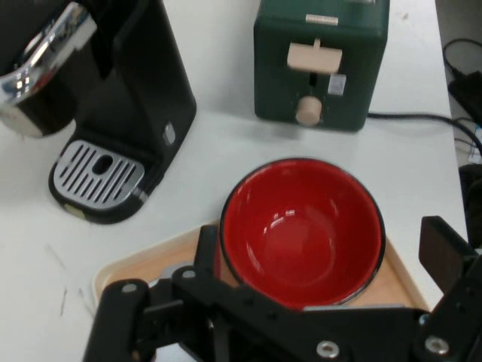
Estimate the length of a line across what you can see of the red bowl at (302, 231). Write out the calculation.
Actual size ≈ 15.2 cm
Opposite edges: (230, 193), (376, 271)
Apparent size = √((376 - 230)² + (271 - 193)²) = 166 px
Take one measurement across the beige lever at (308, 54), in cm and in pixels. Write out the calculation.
Actual size ≈ 4.8 cm
Opposite edges: (289, 52), (340, 59)
Apparent size = √((340 - 289)² + (59 - 52)²) = 51 px
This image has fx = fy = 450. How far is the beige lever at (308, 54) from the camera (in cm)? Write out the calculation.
Distance from the camera = focal length · actual size / apparent size = 450 · 4.8 / 51 = 42.4 cm
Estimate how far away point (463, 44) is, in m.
1.388
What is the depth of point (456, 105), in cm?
125.4
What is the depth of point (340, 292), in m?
0.420
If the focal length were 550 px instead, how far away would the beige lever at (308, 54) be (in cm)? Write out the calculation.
Distance from the camera = focal length · actual size / apparent size = 550 · 4.8 / 51 = 51.8 cm
